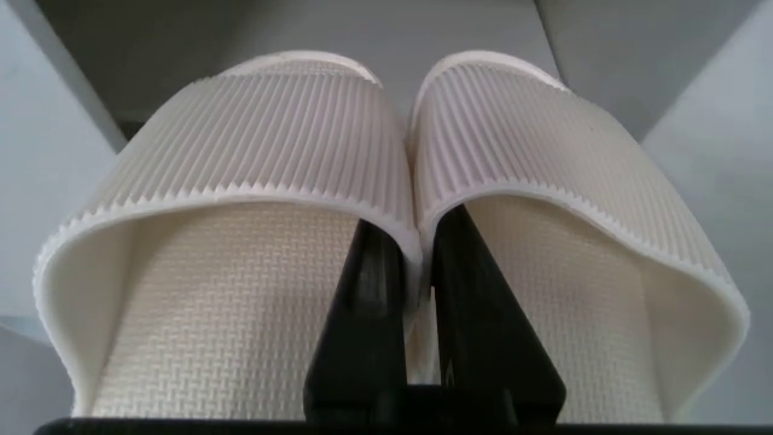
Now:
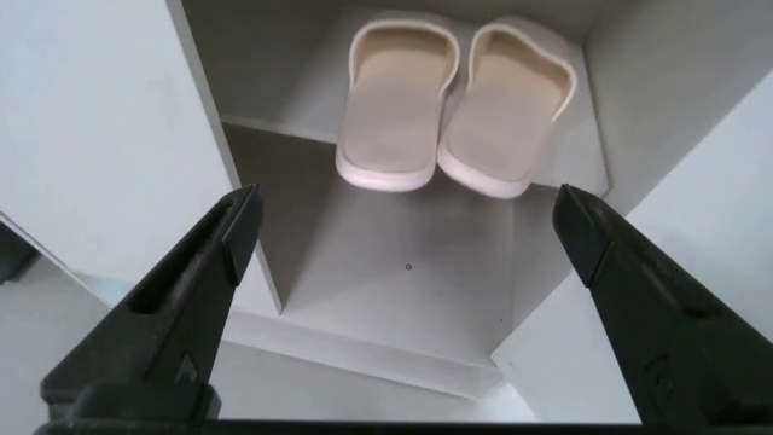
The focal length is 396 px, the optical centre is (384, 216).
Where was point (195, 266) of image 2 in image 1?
on the gripper
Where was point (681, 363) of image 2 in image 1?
on the gripper
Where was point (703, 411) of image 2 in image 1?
on the gripper
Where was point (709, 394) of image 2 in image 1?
on the gripper
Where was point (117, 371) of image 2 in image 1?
on the gripper
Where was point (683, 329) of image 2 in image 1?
on the gripper
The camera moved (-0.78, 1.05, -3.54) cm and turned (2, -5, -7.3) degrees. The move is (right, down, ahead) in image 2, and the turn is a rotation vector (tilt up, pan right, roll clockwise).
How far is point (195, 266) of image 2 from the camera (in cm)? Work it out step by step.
In image 1: it moves with the camera, so can't triangulate
Depth by eye ≈ 8.8 cm
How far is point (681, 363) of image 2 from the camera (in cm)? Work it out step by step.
In image 1: it moves with the camera, so can't triangulate
Depth by eye ≈ 7.3 cm
